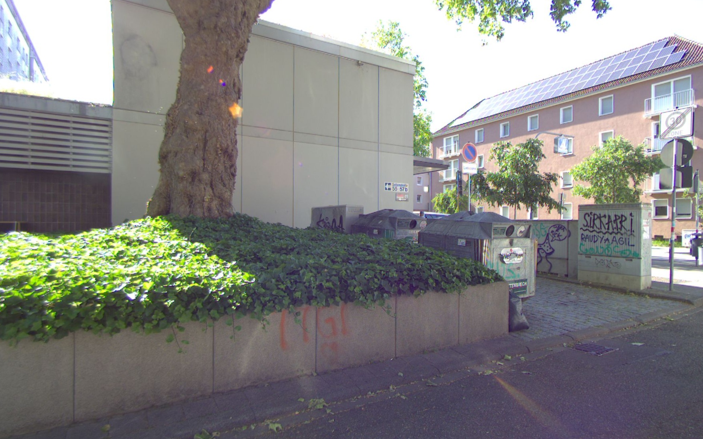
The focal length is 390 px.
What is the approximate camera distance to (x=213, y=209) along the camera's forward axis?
6998 mm

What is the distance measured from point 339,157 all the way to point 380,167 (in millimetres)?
1702

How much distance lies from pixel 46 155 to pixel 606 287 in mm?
13554

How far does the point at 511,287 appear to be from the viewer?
255 inches

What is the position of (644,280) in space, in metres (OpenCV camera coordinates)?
(6.69, 1.35, 8.91)

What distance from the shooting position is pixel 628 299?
7.67 m

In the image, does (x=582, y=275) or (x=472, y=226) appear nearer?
(x=472, y=226)

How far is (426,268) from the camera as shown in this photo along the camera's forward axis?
4860 millimetres

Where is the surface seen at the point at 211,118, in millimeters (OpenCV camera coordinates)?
(-2410, -1675, 6802)

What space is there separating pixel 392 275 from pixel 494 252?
96.7 inches

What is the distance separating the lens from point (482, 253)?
6046 mm

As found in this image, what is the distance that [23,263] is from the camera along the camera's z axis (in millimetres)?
3590

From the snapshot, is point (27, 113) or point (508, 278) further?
point (27, 113)

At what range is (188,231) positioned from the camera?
18.7ft

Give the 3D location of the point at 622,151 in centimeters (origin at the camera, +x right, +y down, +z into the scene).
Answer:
(1577, -378, 2276)

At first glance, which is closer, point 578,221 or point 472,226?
point 472,226

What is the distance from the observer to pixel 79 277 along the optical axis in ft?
10.4

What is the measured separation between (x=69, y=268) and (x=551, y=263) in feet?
34.9

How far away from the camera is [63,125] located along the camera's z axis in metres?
9.76

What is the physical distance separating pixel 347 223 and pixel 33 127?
8680 mm

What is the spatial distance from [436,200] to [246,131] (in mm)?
34481

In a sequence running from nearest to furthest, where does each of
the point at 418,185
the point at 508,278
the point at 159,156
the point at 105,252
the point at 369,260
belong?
the point at 105,252 < the point at 369,260 < the point at 508,278 < the point at 159,156 < the point at 418,185

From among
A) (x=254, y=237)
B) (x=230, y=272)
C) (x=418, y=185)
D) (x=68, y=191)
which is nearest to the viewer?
(x=230, y=272)
